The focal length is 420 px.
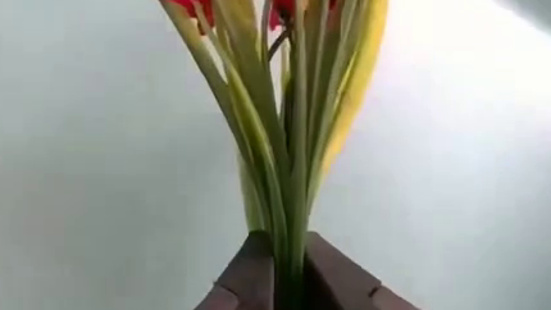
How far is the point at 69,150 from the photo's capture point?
0.146m

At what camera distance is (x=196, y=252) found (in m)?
0.152

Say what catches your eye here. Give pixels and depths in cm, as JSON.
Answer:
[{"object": "pink-red artificial flower stem", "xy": [279, 115], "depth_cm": 9.6}]

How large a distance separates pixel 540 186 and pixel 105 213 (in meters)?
0.193

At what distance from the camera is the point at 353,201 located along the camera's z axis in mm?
172

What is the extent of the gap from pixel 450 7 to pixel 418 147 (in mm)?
73

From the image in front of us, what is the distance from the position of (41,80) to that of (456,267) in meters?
0.183

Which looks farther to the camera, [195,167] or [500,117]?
[500,117]

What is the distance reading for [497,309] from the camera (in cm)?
18.1

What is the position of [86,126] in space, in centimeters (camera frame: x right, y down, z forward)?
(-6.9, -1.1, 15.0)

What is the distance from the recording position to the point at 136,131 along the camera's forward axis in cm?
15.4

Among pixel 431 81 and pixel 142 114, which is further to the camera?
pixel 431 81

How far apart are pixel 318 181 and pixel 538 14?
0.187 metres

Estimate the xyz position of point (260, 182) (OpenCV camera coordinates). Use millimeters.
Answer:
(-4, 6, 95)

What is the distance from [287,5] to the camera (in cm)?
9.4

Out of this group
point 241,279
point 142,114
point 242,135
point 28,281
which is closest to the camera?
point 241,279

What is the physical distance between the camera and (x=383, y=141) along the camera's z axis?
18.1 cm

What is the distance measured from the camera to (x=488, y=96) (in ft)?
0.658
